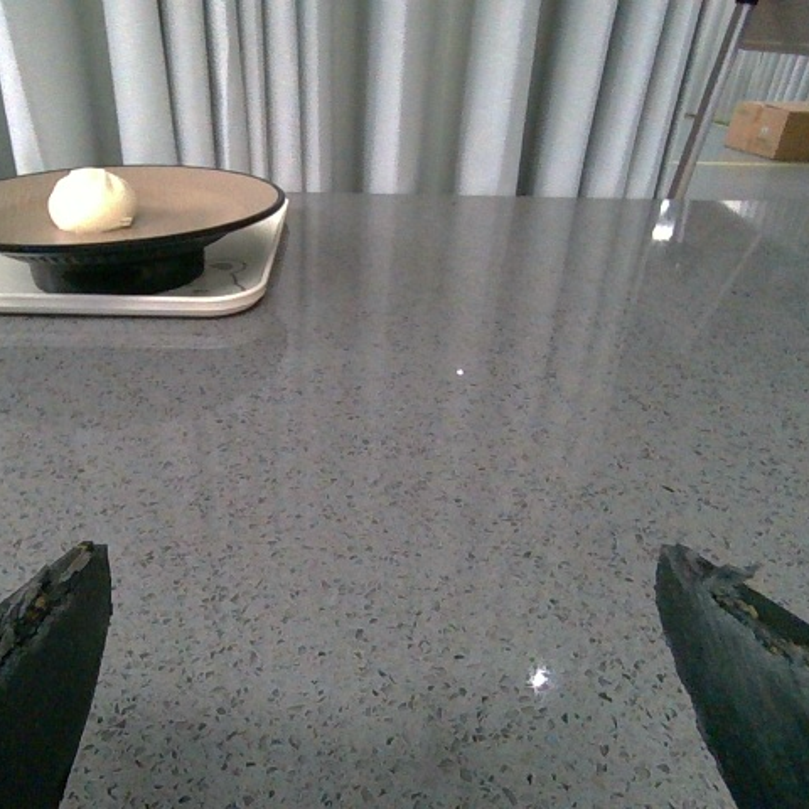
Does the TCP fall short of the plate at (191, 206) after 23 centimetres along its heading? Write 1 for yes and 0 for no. 1
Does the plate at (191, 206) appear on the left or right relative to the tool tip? The plate at (191, 206)? left.
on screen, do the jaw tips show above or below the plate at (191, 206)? The jaw tips appear below the plate at (191, 206) in the photo.
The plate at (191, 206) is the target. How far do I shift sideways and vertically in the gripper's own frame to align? It's 9.9 centimetres to the left and 4.5 centimetres down.
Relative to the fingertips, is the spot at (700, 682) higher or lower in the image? The spot at (700, 682) is lower in the image.
